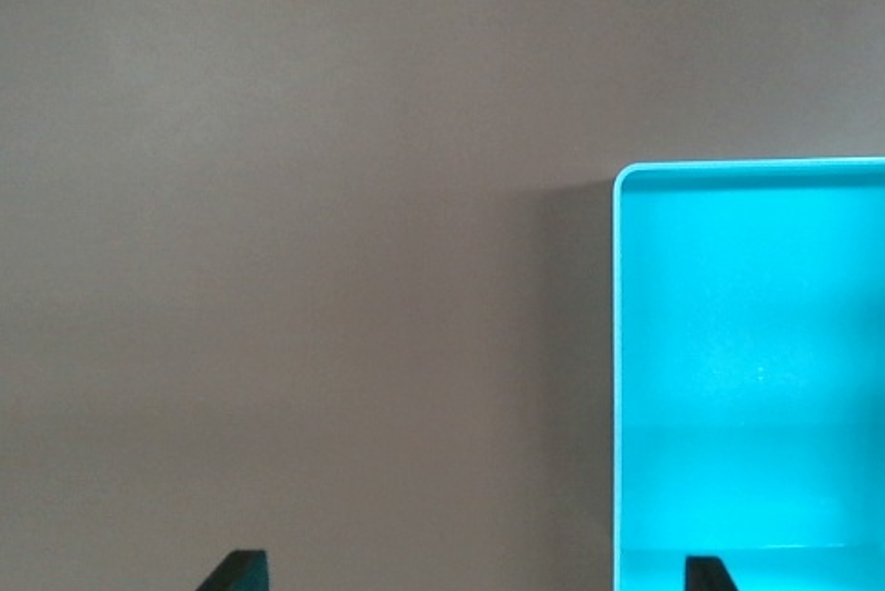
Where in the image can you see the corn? I can't see the corn here.
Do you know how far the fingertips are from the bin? I'd put it at 44.3 centimeters.
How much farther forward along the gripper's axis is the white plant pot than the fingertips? There isn't a white plant pot in this view.
